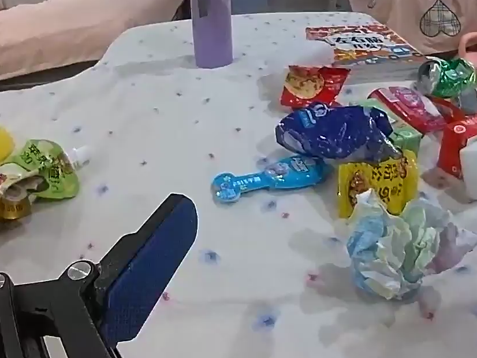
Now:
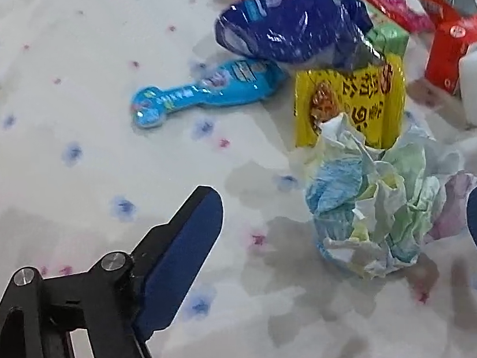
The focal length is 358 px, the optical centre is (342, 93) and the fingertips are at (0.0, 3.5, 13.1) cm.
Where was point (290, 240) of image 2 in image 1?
[335, 278]
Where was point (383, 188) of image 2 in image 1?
[396, 231]
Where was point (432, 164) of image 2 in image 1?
[431, 220]
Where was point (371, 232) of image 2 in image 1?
[389, 261]
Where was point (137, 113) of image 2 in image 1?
[216, 192]
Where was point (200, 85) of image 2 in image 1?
[265, 173]
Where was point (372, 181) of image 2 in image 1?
[390, 229]
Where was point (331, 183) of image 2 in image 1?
[364, 232]
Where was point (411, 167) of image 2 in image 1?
[416, 221]
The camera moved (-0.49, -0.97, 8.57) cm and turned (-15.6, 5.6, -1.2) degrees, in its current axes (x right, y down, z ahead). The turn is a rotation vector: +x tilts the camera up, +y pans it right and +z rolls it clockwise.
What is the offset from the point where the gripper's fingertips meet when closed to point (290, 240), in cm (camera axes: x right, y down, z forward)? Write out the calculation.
In image 1: (335, 278)
Lens distortion: too large to triangulate
Depth ≈ 16.7 cm
Right of the camera ≈ -2.6 cm
Down from the camera ≈ 7.3 cm
Offset = (right, down, depth) − fingertips = (-2.6, 7.3, 16.7) − (0.0, 3.5, 13.1) = (-2.6, 3.8, 3.6) cm
Would the fingertips close on that exact spot? no
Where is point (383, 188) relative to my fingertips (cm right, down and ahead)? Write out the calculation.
In image 1: (396, 231)
Lens distortion: too large to triangulate
Depth ≈ 12.9 cm
Right of the camera = (x − centre x) × depth / focal length = (383 − 342) × 12.9 / 358 = 1.5 cm
Down from the camera = (y − centre y) × depth / focal length = (188 − 93) × 12.9 / 358 = 3.4 cm
Offset = (right, down, depth) − fingertips = (1.5, 3.4, 12.9) − (0.0, 3.5, 13.1) = (1.5, -0.1, -0.2) cm
Would the fingertips close on that exact spot? yes
